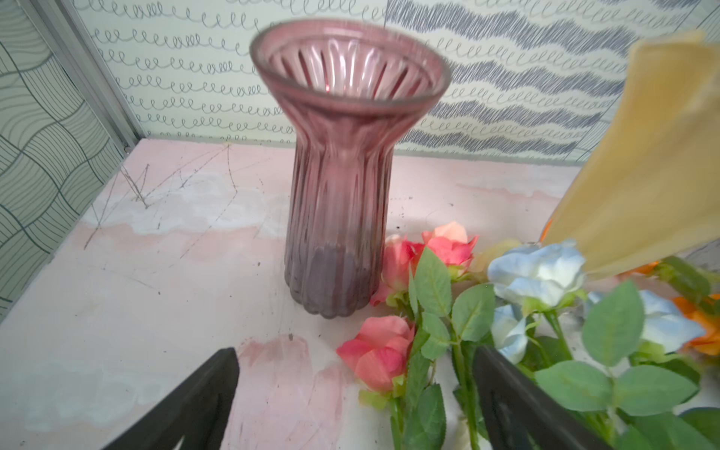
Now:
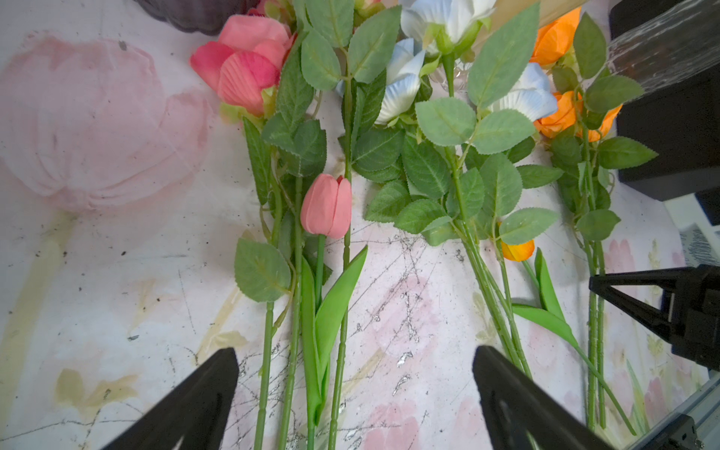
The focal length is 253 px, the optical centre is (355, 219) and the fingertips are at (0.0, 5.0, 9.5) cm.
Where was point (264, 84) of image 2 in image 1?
[393, 369]
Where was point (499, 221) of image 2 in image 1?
out of view
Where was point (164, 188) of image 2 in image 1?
out of view
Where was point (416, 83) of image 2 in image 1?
[524, 340]
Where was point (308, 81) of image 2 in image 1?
[425, 355]
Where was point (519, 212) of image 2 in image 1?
out of view
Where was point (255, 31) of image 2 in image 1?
[384, 326]
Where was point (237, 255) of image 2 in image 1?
out of view
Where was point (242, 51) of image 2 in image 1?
[377, 348]
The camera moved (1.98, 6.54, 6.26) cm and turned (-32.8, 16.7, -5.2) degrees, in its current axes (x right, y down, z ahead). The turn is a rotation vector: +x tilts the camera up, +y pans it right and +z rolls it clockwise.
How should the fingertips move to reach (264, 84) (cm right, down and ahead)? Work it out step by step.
In image 1: (393, 369)
Lens distortion: small, but non-square pixels can throw off triangulation
Estimated depth ~ 16.2 cm
Right of the camera ~ -5.8 cm
Down from the camera ~ -8.1 cm
From the fingertips = (right, down, depth) - fingertips = (-5.8, -8.1, 16.2) - (0.0, 5.0, 9.5) = (-5.8, -13.1, 6.7) cm
Would closing now pinch that exact spot? no
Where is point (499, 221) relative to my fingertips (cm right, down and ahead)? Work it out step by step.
In image 1: out of view, so can't triangulate
Estimated depth ~ 26.8 cm
Right of the camera = (x - centre x) * depth / focal length = (499 - 355) * 26.8 / 253 = 15.3 cm
Down from the camera = (y - centre y) * depth / focal length = (221 - 219) * 26.8 / 253 = 0.2 cm
From the fingertips = (right, down, depth) - fingertips = (15.3, 0.2, 26.8) - (0.0, 5.0, 9.5) = (15.3, -4.8, 17.3) cm
Would closing now pinch that exact spot? no
